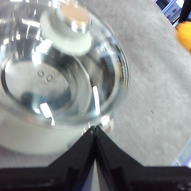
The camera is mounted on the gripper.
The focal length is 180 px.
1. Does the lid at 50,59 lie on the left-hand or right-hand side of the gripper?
That's left.
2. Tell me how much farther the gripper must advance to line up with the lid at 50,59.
10 in forward.
